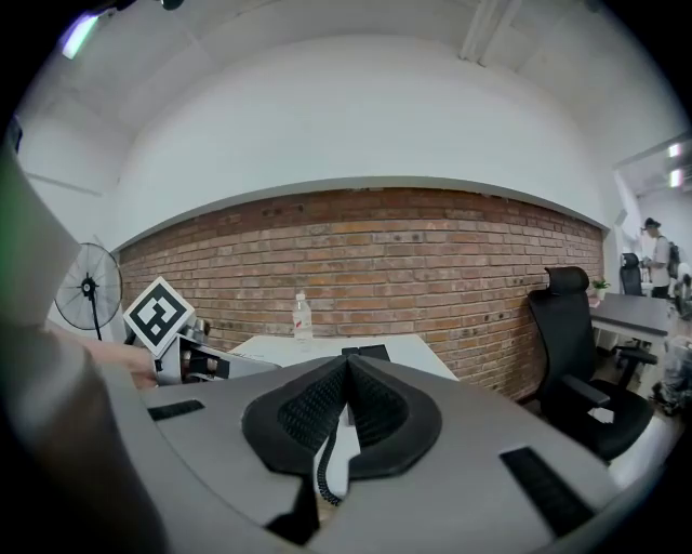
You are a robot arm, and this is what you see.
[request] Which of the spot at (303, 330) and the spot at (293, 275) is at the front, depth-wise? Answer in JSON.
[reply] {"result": "spot at (303, 330)"}
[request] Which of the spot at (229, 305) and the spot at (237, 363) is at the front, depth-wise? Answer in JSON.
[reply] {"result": "spot at (237, 363)"}
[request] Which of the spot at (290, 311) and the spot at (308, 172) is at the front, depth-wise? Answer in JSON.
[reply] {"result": "spot at (308, 172)"}
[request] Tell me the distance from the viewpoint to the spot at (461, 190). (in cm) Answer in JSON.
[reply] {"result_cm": 69.1}
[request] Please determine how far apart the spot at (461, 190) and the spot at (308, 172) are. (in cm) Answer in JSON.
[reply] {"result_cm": 75.2}
